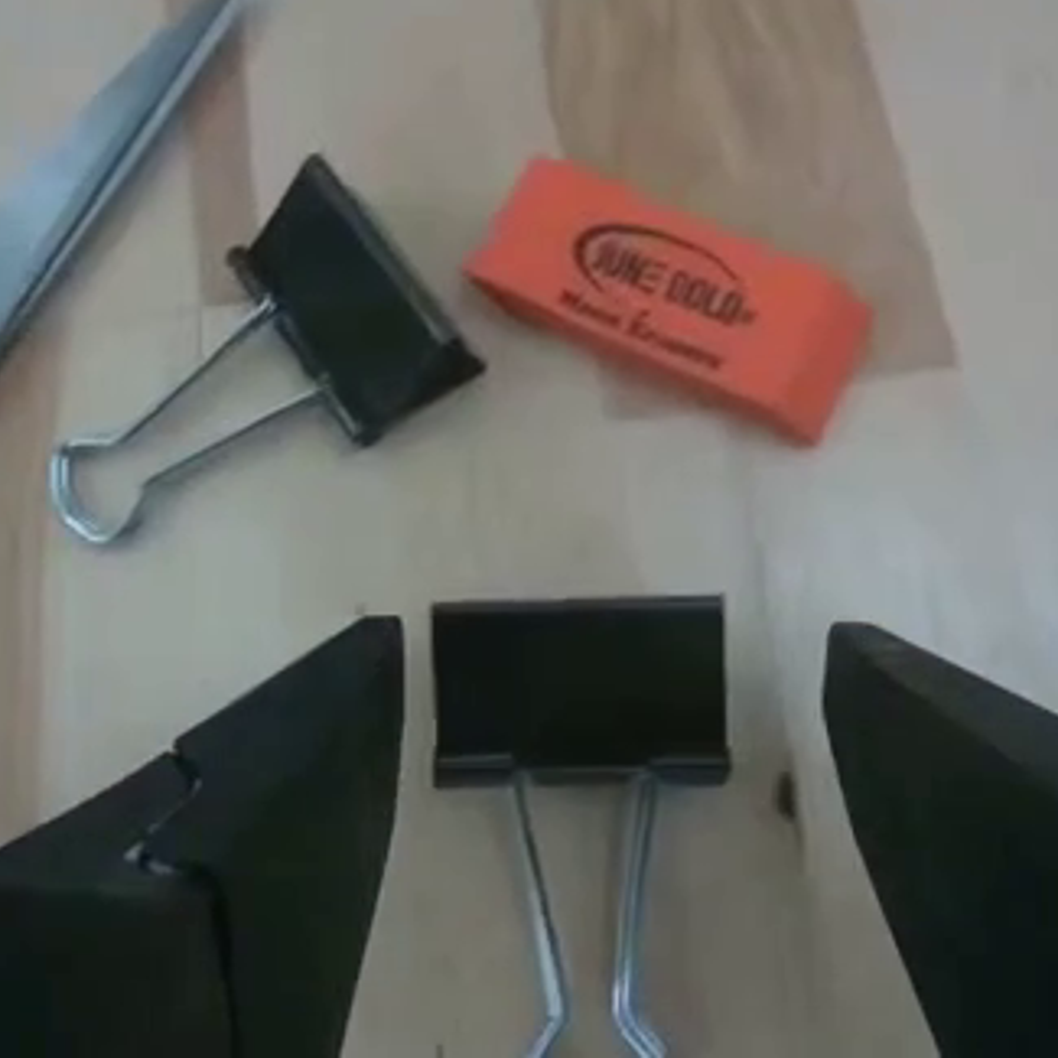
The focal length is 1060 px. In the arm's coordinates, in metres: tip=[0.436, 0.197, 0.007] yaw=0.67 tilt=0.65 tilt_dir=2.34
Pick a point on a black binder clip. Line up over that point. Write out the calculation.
Black binder clip: at (581, 688)
Where the gripper would land: (618, 666)
Gap right in the image ≈ -0.004 m
Gap up in the image ≈ -0.002 m
Image right, in the arm's axes = (cos(yaw), sin(yaw)) = (cos(0.67), sin(0.67)) = (0.784, 0.621)
Image up, in the arm's axes = (-sin(yaw), cos(yaw)) = (-0.621, 0.784)
Move = gap right * image right + gap up * image up = -0.004 * (0.784, 0.621) + (-0.002) * (-0.621, 0.784) = (-0.002, -0.004) m
Goal = tip + move = (0.436, 0.197) + (-0.002, -0.004) = (0.434, 0.193) m
Distance to move = sqrt((-0.002)^2 + (-0.004)^2) = 0.004 m
Lined up before moving (within 0.02 m)? 0.004 < 0.02, so yes
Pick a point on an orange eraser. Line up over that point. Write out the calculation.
Orange eraser: at (662, 252)
Where the gripper would land: (618, 666)
Gap right in the image ≈ 0.007 m
Gap up in the image ≈ 0.053 m
Image right, in the arm's axes = (cos(yaw), sin(yaw)) = (cos(0.67), sin(0.67)) = (0.784, 0.621)
Image up, in the arm's axes = (-sin(yaw), cos(yaw)) = (-0.621, 0.784)
Move = gap right * image right + gap up * image up = 0.007 * (0.784, 0.621) + 0.053 * (-0.621, 0.784) = (-0.027, 0.046) m
Goal = tip + move = (0.436, 0.197) + (-0.027, 0.046) = (0.409, 0.243) m
Distance to move = sqrt((-0.027)^2 + 0.046^2) = 0.053 m
Lined up before moving (within 0.02 m)? 0.053 >= 0.02, so no
